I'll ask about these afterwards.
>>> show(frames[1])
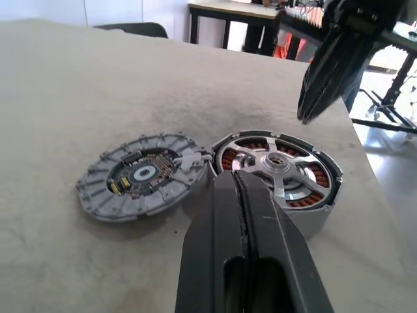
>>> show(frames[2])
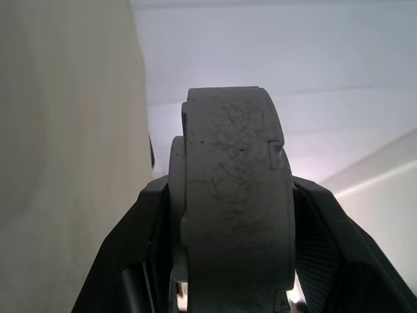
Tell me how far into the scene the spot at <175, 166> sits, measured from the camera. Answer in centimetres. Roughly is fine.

9 cm

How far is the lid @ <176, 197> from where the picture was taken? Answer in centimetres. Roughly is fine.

8 cm

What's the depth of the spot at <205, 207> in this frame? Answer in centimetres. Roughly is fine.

7 cm

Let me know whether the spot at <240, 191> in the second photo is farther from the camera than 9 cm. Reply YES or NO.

NO

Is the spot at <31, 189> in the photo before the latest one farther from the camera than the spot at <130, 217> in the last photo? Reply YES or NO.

YES

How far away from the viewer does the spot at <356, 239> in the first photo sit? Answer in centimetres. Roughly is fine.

14 cm

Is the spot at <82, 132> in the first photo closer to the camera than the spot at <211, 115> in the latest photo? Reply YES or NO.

NO

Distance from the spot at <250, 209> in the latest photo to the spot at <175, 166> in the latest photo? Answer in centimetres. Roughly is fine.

3 cm

